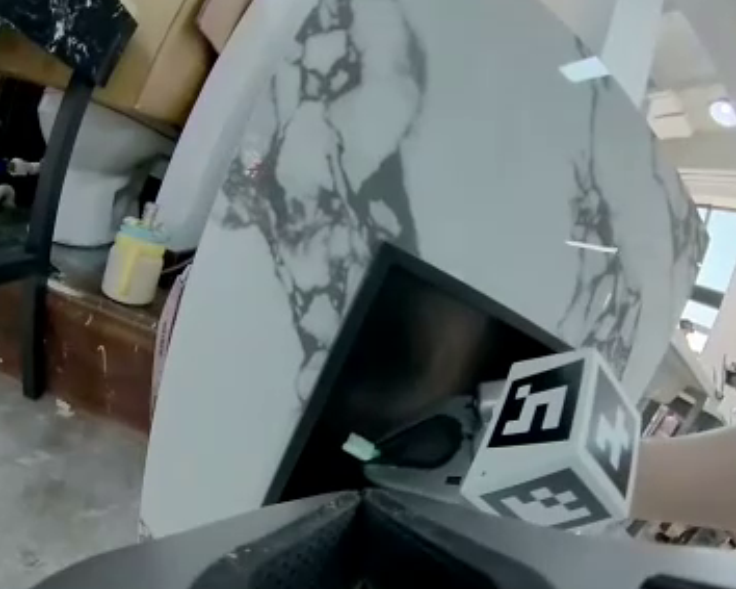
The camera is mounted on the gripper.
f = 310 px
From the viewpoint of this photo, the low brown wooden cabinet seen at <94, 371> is 54.4 centimetres away.
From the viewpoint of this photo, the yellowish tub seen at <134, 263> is 55.1 centimetres away.
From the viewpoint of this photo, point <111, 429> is 55.0 centimetres away.
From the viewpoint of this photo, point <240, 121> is 81.8 centimetres away.
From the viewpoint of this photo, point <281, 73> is 14.8 centimetres away.
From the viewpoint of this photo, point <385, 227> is 17.9 centimetres away.
